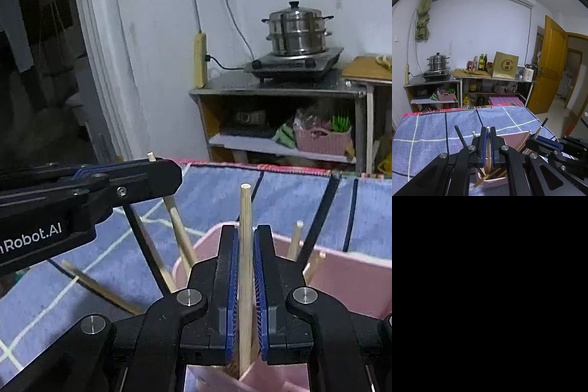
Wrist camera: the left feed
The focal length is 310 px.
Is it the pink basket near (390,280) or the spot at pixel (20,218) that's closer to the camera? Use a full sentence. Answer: Between the pink basket near (390,280) and the spot at pixel (20,218), the one more in the foreground is the spot at pixel (20,218).
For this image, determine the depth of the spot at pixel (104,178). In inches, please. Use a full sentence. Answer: Looking through the camera, the spot at pixel (104,178) is about 4.9 inches away.
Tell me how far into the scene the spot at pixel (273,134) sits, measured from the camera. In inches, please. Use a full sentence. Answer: In camera coordinates, the spot at pixel (273,134) has a depth of 50.9 inches.
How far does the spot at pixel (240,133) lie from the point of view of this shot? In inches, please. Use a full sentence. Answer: The range from the camera to the spot at pixel (240,133) is 54.7 inches.
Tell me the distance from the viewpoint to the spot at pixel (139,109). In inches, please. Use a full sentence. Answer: The estimated depth of the spot at pixel (139,109) from the camera is 45.9 inches.
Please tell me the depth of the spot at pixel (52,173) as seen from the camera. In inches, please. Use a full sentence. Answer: The spot at pixel (52,173) appears at a camera distance of 6.2 inches.
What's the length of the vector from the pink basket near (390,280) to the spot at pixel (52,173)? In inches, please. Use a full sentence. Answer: Going straight from the pink basket near (390,280) to the spot at pixel (52,173) covers 8.1 inches.
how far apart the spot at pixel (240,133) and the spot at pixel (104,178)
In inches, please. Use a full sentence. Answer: Between the spot at pixel (240,133) and the spot at pixel (104,178), the distance is 51.8 inches.
